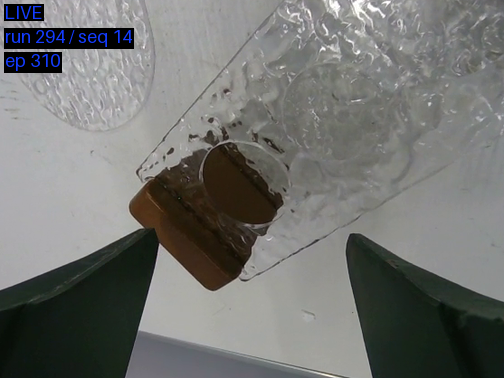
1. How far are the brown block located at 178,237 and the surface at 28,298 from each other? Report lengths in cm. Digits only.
8.3
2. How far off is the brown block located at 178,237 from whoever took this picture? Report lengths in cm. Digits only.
15.9
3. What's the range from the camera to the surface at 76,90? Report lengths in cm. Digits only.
24.2
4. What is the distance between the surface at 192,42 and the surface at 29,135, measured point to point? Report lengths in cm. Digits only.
16.6
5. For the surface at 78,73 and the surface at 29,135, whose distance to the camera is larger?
surface at 29,135
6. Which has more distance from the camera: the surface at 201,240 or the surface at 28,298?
surface at 201,240
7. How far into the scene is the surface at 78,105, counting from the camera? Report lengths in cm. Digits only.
24.7
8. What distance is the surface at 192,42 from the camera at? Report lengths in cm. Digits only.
19.9
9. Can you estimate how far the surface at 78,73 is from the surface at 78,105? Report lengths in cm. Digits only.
2.2
